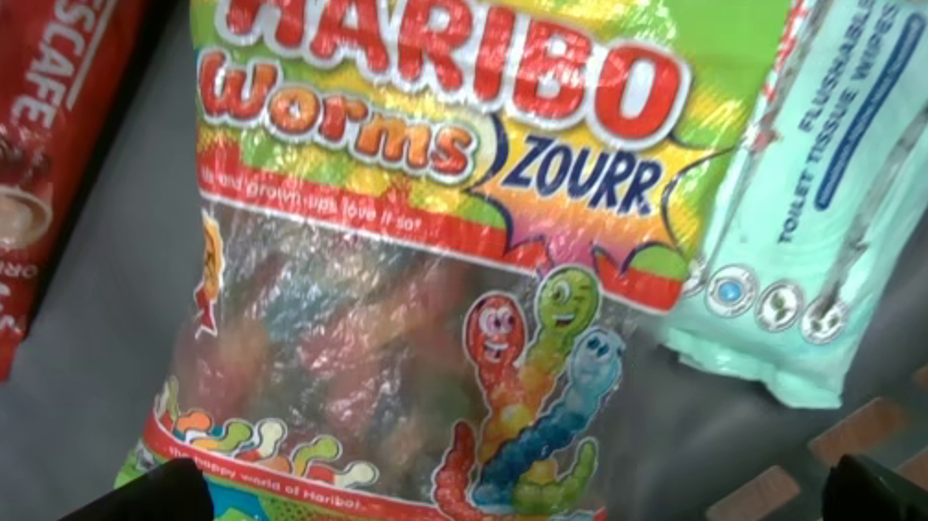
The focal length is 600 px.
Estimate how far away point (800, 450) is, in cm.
17.6
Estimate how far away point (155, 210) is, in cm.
16.6
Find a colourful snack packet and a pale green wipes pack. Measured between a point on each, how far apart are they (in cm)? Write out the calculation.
Colourful snack packet: pixel (475, 104), depth ≈ 13.9 cm
Pale green wipes pack: pixel (906, 19), depth ≈ 13.9 cm
Gap in the image plane ≈ 10.3 cm
Depth gap = 13.9 − 13.9 = 0.0 cm
Total distance = √(gap in the image plane² + depth gap²) = √(10.3² + 0.0²) = 10.3 cm
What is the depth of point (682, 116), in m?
0.140
